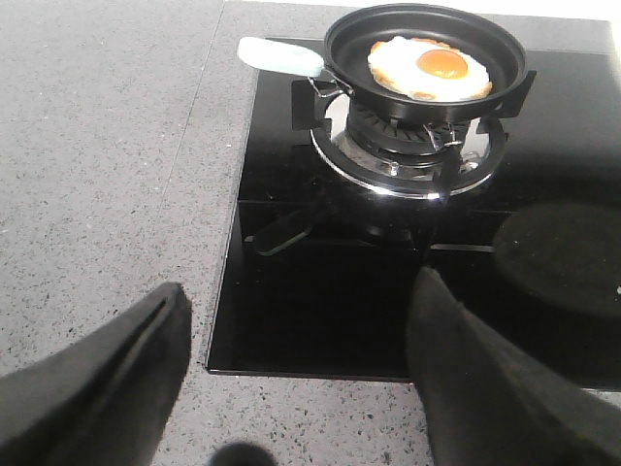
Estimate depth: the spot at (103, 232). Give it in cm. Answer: 36.7 centimetres
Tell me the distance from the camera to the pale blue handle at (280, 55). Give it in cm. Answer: 33.1 centimetres
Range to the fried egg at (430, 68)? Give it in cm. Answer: 39.5 centimetres
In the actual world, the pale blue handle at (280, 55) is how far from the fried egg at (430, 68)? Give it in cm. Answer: 13.6 centimetres
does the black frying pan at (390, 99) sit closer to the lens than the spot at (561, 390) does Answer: nope
